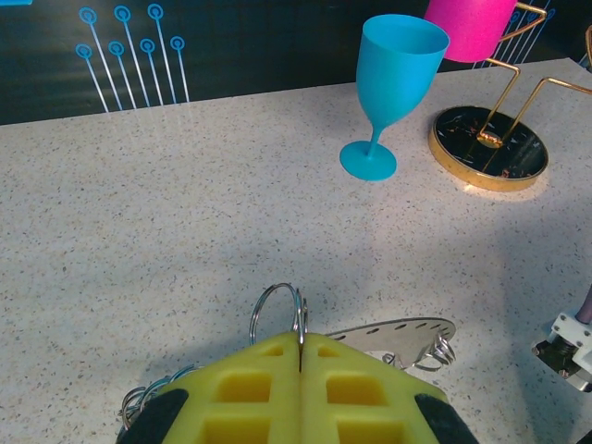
Which one is less deep in the scene, the spot at (x=437, y=214) or the spot at (x=459, y=315)?
spot at (x=459, y=315)
Who is nearer to the camera, the spot at (x=67, y=430) or the spot at (x=30, y=172)?
spot at (x=67, y=430)
The spot at (x=561, y=25) is how far from the camera in cm? Round it. Just the number.
63
Need to know the nearer one: the spot at (x=134, y=401) or the spot at (x=351, y=208).
spot at (x=134, y=401)
How much distance lies between the spot at (x=561, y=25) and the spot at (x=437, y=214), point to point in cm? Round it. Just the number.
50
Using depth, how far is the spot at (x=134, y=401) from the spot at (x=67, y=430) in cm? Round it. Just the number.
5
